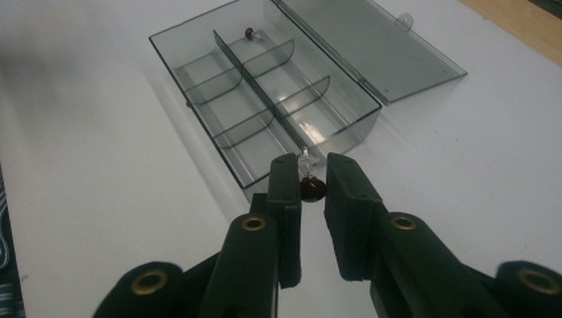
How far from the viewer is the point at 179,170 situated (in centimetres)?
25.1

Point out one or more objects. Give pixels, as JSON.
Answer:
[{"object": "small dark red bead", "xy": [313, 190]}]

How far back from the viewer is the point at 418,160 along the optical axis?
0.25 meters

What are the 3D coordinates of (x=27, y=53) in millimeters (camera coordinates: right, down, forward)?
(-290, -120, 328)

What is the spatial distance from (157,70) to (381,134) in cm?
24.0

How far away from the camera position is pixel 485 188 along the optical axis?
232 mm

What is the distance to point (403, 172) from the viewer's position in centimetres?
24.1

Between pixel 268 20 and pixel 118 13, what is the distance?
0.635 ft

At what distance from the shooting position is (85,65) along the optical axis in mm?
317

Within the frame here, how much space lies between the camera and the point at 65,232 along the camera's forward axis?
0.746ft

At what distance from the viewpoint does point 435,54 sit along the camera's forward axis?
0.30 meters

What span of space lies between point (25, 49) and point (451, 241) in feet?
1.56

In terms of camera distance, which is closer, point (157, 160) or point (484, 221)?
point (484, 221)

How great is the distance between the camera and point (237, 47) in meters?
0.32

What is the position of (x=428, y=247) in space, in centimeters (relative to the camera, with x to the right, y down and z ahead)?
(3.1, 1.9, 6.1)

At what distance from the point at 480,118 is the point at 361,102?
0.12 meters

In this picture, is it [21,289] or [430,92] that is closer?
[21,289]

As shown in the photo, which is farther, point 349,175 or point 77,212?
point 77,212
